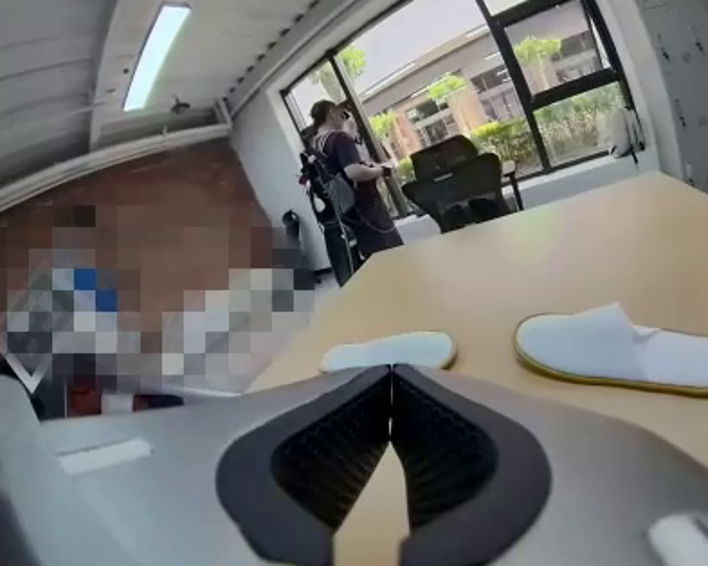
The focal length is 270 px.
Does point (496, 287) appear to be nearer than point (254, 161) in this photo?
Yes

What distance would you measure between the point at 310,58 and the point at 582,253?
10.877 ft

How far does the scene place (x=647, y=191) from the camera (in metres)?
0.394

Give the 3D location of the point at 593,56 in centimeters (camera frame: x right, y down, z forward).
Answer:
(197.7, -183.4, 122.5)

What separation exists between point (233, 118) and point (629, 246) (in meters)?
4.318

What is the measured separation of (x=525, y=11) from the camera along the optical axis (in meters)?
1.276

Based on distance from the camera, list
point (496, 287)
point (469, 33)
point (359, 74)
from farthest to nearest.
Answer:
point (359, 74), point (469, 33), point (496, 287)

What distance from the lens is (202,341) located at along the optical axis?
320.0cm

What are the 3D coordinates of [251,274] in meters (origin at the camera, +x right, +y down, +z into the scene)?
(-1.432, -0.087, 3.766)

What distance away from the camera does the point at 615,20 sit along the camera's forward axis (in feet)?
2.658

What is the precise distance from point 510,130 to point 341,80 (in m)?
1.901

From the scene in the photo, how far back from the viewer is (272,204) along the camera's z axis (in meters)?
3.792

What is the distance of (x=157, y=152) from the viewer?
2827 millimetres

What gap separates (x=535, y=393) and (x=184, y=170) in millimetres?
4027

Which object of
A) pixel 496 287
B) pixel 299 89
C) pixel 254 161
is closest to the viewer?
pixel 496 287

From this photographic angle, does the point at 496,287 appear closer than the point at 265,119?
Yes

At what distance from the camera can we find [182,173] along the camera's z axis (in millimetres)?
3088

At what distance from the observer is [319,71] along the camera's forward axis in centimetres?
259.5

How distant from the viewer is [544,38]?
4.460 feet

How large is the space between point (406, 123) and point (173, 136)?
273.0 cm

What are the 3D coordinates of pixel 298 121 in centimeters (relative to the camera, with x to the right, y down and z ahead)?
(-77.7, -202.8, 310.1)

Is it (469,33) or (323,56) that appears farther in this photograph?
(323,56)

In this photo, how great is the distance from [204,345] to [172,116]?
2.843 meters
